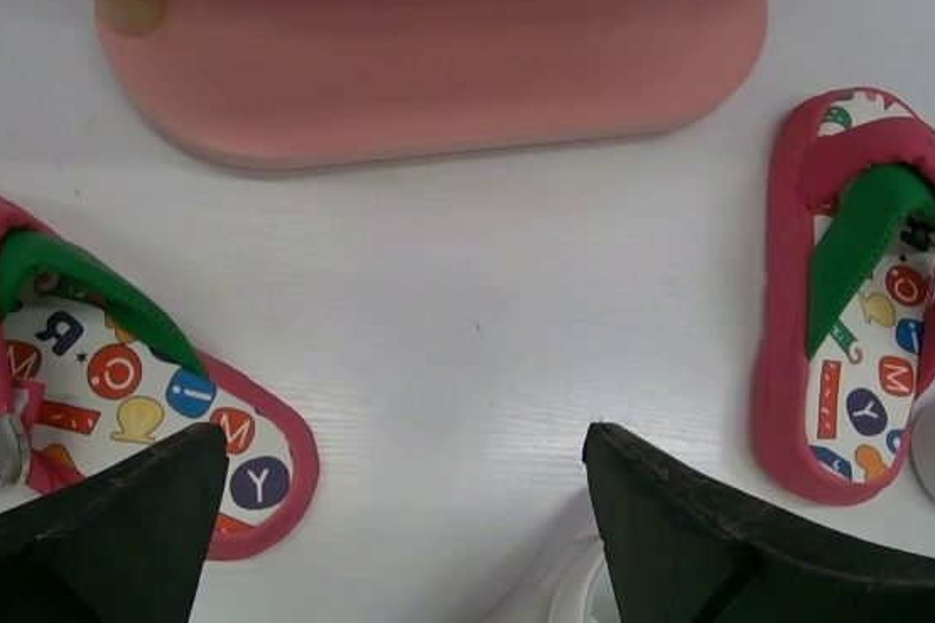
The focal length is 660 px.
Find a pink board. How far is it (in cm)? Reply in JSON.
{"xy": [287, 58], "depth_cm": 35.3}
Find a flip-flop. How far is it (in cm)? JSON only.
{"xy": [32, 362], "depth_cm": 30.6}
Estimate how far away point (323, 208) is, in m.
0.371
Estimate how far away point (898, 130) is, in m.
0.337
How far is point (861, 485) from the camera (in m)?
0.347
